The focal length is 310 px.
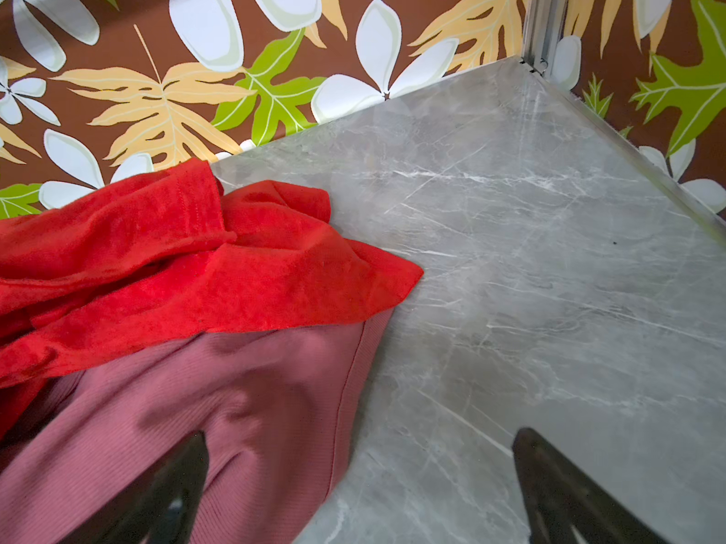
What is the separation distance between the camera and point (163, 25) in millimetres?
381

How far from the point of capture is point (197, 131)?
1.578 feet

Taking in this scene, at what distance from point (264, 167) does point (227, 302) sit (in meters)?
0.332

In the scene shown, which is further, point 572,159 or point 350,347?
point 572,159

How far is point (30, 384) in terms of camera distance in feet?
0.469

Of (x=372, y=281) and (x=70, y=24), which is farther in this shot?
(x=70, y=24)

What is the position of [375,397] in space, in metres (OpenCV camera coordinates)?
(0.009, 0.085, 0.224)

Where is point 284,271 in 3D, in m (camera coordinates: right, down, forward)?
(-0.043, 0.000, 0.168)

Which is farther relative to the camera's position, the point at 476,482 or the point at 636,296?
the point at 636,296

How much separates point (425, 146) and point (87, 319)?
0.345m

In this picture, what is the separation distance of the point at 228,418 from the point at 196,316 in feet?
0.151

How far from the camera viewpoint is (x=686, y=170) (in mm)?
303

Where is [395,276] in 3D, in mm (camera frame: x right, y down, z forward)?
(28, 3, 265)

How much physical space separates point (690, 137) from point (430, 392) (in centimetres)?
33.2

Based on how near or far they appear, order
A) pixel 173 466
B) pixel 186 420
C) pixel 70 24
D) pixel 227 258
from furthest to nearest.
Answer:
pixel 70 24
pixel 227 258
pixel 186 420
pixel 173 466

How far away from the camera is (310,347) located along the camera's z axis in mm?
181

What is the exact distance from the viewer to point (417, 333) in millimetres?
242

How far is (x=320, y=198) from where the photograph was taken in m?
0.308

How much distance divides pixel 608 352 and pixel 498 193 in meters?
0.158

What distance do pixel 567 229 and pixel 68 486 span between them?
1.101 ft

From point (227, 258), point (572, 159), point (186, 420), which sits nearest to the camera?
point (186, 420)

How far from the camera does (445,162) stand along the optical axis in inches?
13.57

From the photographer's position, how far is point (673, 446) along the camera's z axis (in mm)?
171
